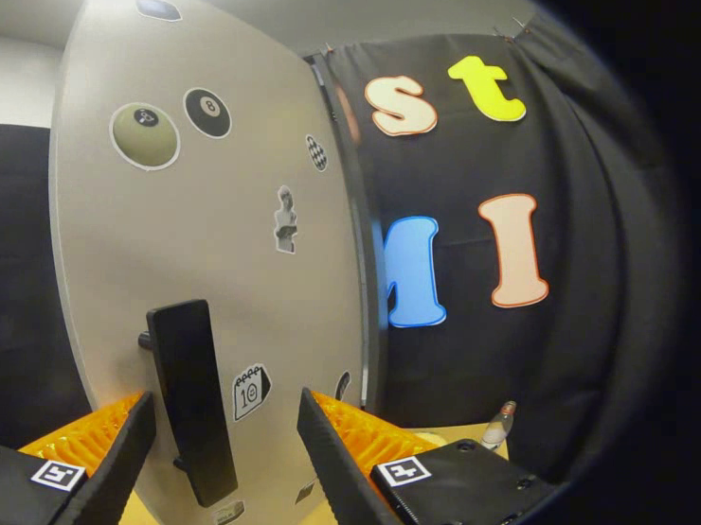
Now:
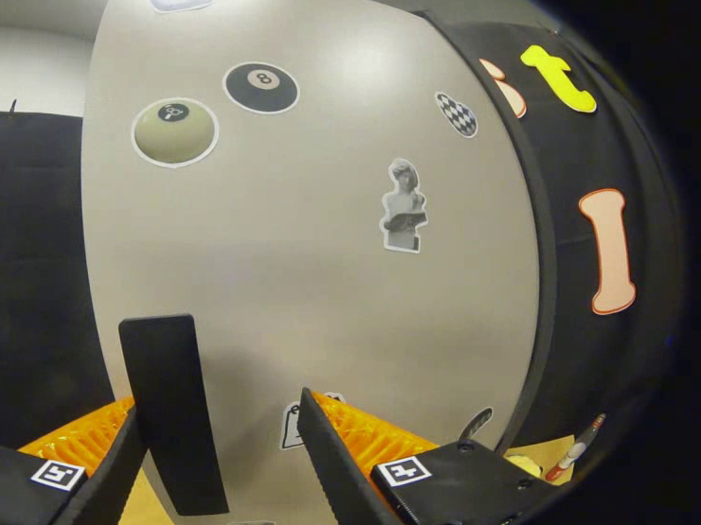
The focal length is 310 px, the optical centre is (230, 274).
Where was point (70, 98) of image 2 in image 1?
[38, 110]
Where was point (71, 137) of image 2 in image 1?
[38, 148]
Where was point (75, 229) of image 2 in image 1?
[41, 232]
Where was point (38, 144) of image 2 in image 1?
[8, 154]
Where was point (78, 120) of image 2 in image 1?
[44, 130]
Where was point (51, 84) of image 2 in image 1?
[20, 96]
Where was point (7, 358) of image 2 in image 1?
out of view
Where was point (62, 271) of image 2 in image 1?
[31, 270]
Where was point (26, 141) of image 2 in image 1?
out of view
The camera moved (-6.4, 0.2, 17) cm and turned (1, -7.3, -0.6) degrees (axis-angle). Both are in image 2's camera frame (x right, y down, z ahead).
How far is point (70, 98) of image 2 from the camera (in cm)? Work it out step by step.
Match in image 1: (38, 110)
Lens distortion: too large to triangulate
Estimated depth ~ 107.1 cm
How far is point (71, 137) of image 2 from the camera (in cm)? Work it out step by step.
Match in image 1: (38, 148)
Lens distortion: too large to triangulate
Estimated depth ~ 93.1 cm
